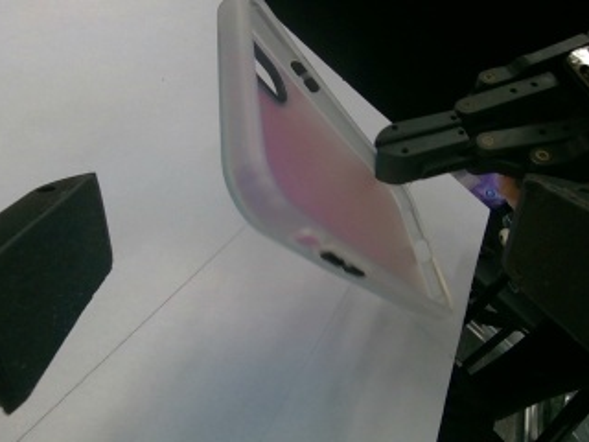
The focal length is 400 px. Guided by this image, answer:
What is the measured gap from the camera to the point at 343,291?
1.027 feet

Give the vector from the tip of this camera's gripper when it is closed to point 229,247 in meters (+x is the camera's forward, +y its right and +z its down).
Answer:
(0.172, -0.047, 0.023)

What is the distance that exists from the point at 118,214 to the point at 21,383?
0.659 ft

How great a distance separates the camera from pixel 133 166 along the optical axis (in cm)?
27.4

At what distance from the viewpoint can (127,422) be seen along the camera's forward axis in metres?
0.191

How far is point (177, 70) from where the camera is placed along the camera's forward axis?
35.5cm

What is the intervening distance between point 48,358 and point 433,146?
0.535 ft

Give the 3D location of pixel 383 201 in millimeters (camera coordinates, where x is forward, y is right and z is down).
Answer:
(195, 43, -9)

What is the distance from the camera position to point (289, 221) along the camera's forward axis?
0.086 meters

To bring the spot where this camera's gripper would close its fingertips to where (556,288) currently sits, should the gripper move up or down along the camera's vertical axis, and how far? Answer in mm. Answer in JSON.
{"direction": "down", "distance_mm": 17}

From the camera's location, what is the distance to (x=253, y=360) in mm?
243

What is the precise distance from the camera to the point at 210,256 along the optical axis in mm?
267

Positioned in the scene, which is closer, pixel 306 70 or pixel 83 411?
pixel 306 70

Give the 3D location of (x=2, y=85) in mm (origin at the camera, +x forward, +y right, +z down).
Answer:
(255, -192, -89)

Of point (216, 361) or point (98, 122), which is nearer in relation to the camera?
point (216, 361)

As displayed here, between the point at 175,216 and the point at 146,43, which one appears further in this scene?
the point at 146,43

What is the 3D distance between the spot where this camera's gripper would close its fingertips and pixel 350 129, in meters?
0.076

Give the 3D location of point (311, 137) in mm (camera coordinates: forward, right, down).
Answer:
(139, 6, -29)

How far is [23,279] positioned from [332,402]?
0.232 metres

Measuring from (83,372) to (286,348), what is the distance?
0.392ft

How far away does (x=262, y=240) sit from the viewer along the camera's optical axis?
0.982 ft

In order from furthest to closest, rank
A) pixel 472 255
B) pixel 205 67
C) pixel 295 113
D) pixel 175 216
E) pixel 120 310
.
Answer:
pixel 472 255 > pixel 205 67 > pixel 175 216 > pixel 120 310 > pixel 295 113

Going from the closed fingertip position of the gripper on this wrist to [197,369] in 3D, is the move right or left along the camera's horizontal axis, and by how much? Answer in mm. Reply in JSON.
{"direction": "left", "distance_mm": 56}

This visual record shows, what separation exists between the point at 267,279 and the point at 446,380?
0.554ft

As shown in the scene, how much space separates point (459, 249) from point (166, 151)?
1.025 ft

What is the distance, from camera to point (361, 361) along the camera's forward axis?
286 mm

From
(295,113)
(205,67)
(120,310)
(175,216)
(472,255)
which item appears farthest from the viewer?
(472,255)
